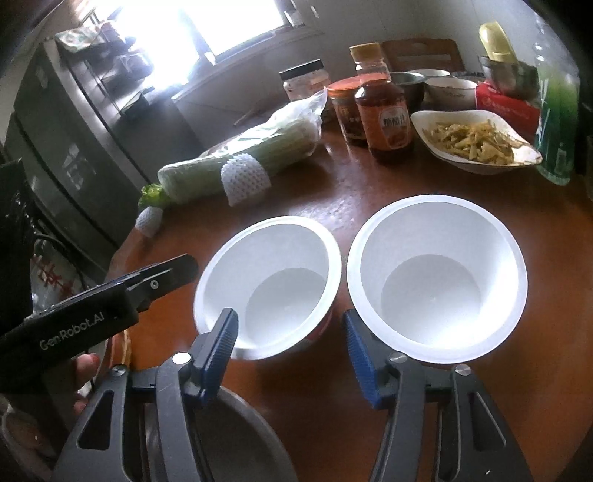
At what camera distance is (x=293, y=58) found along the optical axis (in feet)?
2.87

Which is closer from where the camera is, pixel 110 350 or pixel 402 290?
pixel 402 290

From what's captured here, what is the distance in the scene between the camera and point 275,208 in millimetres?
283

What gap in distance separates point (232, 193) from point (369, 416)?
0.27 meters

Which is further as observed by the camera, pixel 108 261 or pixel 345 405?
pixel 108 261

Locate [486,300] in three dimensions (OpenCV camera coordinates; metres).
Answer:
(0.134, 0.032, 0.114)

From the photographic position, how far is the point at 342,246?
206 millimetres

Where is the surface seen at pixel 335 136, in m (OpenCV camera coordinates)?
(0.075, -0.200, 0.353)

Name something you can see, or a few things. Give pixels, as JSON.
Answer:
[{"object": "steel bowl", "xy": [230, 438]}]

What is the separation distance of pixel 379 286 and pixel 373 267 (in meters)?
0.02

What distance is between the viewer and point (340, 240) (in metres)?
0.21

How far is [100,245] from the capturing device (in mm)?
1019

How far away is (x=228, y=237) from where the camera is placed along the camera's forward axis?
283mm

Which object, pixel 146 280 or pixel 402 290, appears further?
pixel 402 290

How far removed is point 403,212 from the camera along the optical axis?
145 millimetres

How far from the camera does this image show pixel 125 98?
25.51 inches

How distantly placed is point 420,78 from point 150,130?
1.09 m

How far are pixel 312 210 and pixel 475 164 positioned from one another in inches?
7.45
